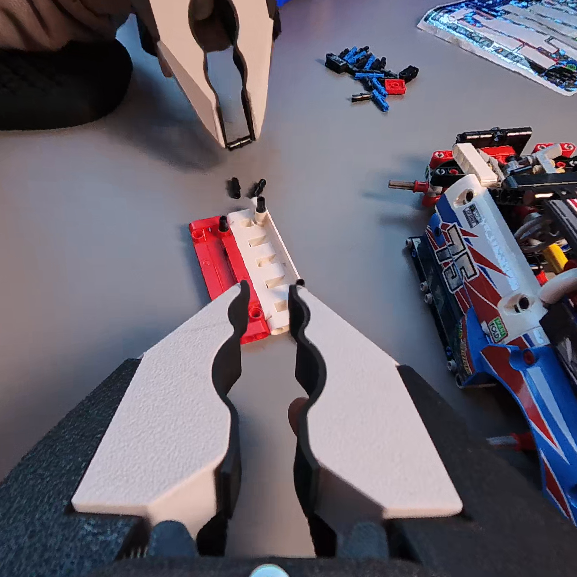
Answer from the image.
Q: Which object lies further away from the lens, the spot at pixel x=284, y=82 or the spot at pixel x=48, y=285? Answer in a sentence.
A: As for the spot at pixel x=284, y=82 and the spot at pixel x=48, y=285, the farther away is the spot at pixel x=284, y=82.
Q: Between the spot at pixel x=385, y=292 and the spot at pixel x=159, y=494, which is nearer the lens? Answer in a sentence.
A: Between the spot at pixel x=385, y=292 and the spot at pixel x=159, y=494, the nearer to the camera turns out to be the spot at pixel x=159, y=494.
Q: Estimate, in the real 3D scene, the distance from the spot at pixel x=379, y=525 to the spot at pixel x=284, y=82. A rough figure will do. Answer in a sentence.
A: The estimated distance from the spot at pixel x=284, y=82 to the spot at pixel x=379, y=525 is 14in.
Q: Report the depth value at the spot at pixel x=142, y=174. A rough figure will do. Answer in a sentence.
A: Relative to the camera, the spot at pixel x=142, y=174 sits at a depth of 11in.
Q: how much further back is the spot at pixel x=252, y=284 compared to the spot at pixel x=379, y=525
A rough figure will do. Answer in a sentence.
A: The additional distance from the camera to the spot at pixel x=252, y=284, beyond the spot at pixel x=379, y=525, is 6in.
Q: What's the length of the vector from the spot at pixel x=48, y=285 to the spot at pixel x=252, y=284? A rough figure will do. Answer in a sentence.
A: The direct distance between the spot at pixel x=48, y=285 and the spot at pixel x=252, y=284 works out to 5in.
